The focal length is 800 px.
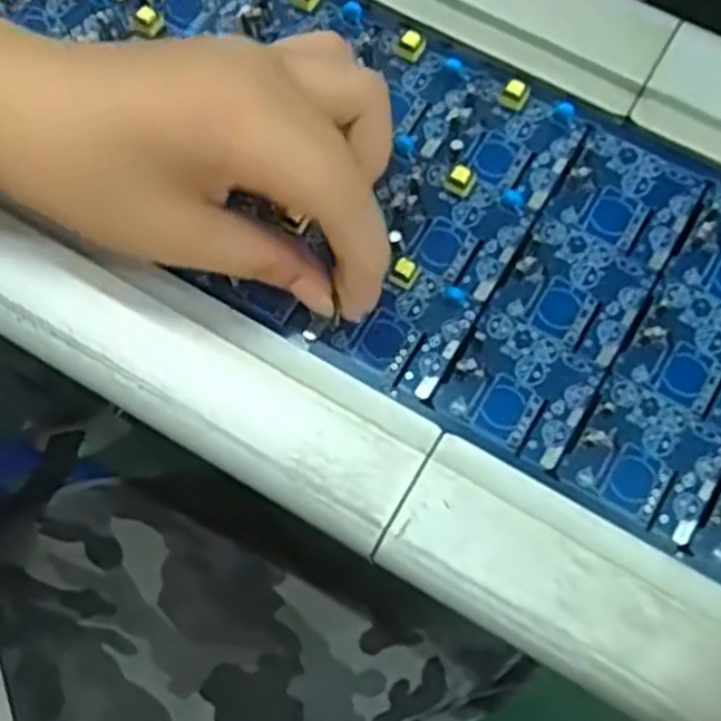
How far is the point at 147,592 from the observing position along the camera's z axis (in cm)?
40.8

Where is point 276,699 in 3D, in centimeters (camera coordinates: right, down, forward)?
(-4.2, 17.0, 40.0)

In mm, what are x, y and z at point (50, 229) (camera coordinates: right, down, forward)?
(-115, -49, 296)

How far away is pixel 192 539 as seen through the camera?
1.423 feet

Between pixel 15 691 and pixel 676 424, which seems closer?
pixel 676 424

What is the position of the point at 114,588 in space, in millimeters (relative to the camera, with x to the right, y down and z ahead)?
(-127, 118, 411)

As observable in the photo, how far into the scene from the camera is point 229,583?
419 mm

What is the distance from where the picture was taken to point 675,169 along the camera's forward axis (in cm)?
30.3

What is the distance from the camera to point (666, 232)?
0.298m

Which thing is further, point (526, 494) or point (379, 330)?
point (379, 330)

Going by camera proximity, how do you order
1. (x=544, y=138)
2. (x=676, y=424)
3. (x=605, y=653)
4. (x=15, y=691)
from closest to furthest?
(x=605, y=653) → (x=676, y=424) → (x=544, y=138) → (x=15, y=691)

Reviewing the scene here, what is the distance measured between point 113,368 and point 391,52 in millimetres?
168

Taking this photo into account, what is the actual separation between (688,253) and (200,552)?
0.938 feet

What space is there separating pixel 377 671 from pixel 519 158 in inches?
10.23

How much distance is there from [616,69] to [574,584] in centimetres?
19.3

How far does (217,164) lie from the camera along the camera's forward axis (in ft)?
0.728

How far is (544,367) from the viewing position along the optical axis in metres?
0.287

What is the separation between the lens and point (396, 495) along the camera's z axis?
265 millimetres

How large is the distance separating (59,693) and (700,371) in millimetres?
333

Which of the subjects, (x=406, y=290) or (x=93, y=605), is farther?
(x=93, y=605)

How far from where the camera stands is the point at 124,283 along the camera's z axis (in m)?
0.293

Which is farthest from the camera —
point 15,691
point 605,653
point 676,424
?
point 15,691

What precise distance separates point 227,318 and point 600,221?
5.68 inches
